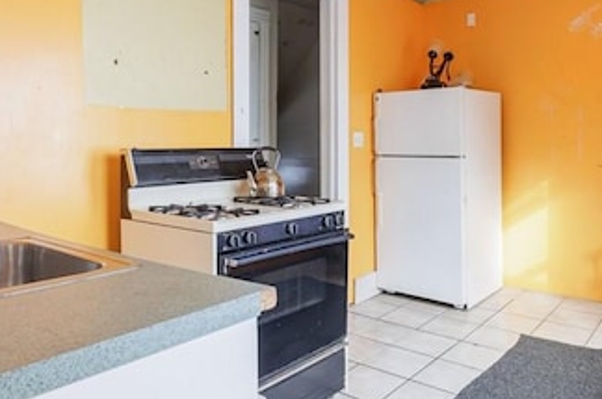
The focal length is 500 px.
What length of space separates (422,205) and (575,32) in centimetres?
170

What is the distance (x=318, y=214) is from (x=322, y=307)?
43cm

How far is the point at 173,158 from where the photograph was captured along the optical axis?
243 cm

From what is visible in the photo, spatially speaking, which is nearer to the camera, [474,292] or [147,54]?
[147,54]

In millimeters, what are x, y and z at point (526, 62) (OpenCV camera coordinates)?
(1772, -1078, 3644)

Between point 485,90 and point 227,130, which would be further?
point 485,90

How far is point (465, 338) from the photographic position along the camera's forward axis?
10.0ft

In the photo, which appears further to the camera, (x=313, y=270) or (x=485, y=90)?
(x=485, y=90)

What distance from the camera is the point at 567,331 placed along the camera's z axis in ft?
10.1

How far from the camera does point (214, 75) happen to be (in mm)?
2678

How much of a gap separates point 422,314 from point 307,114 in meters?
1.90

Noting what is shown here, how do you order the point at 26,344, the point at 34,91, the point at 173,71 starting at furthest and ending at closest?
the point at 173,71 > the point at 34,91 > the point at 26,344

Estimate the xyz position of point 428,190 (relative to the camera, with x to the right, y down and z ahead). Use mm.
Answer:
(944, -80, 3583)

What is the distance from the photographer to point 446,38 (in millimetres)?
4112

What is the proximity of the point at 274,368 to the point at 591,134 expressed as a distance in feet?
9.10

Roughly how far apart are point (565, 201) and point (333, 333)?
2230 mm

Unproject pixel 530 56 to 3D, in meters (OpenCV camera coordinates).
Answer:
(1.79, -1.12, 3.62)

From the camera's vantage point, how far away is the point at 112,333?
78cm

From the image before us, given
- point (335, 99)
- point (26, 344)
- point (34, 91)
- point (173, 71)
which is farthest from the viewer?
point (335, 99)

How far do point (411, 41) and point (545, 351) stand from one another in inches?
103

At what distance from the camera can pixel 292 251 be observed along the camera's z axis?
2.22 m

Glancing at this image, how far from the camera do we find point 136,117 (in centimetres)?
242

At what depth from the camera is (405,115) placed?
3.63 meters
